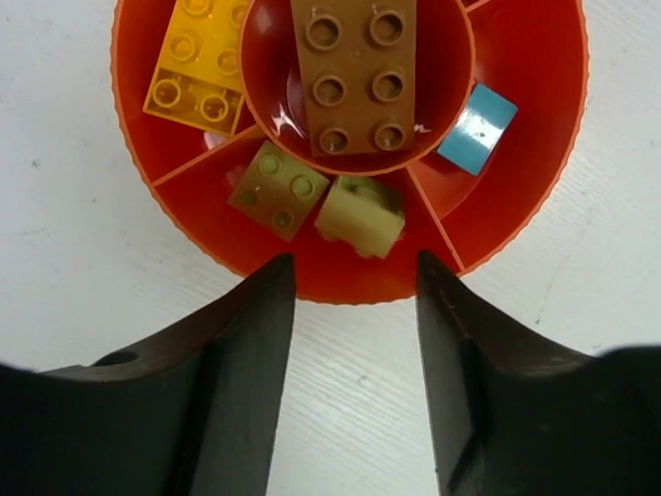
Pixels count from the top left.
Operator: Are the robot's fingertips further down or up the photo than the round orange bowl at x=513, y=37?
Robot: Down.
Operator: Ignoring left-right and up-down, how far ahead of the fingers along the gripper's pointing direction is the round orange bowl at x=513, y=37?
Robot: 8.9 cm.
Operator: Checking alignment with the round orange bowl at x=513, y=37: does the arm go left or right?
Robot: Right.
